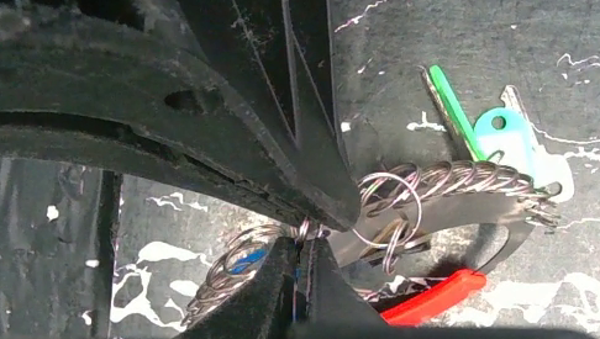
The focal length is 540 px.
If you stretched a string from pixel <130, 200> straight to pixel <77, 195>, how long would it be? Approx. 0.026 m.
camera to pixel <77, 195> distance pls Approx. 0.250 m.
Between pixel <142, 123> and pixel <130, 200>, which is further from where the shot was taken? Pixel <130, 200>.
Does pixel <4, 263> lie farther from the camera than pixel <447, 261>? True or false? True.
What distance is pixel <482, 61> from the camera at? Approx. 0.222 m.
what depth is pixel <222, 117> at Approx. 0.092 m.
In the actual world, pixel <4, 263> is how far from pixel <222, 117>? Approx. 0.212 m.
